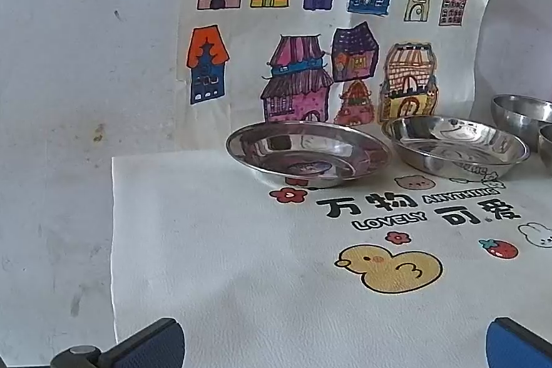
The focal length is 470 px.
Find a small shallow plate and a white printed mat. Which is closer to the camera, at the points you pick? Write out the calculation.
Small shallow plate: pixel (307, 153), depth: about 49.7 cm
White printed mat: pixel (266, 316), depth: about 26.7 cm
Comparison: 26.7 < 49.7
Closer to the camera: white printed mat
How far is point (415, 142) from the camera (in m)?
0.52
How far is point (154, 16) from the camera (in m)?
0.42
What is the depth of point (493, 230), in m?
0.38
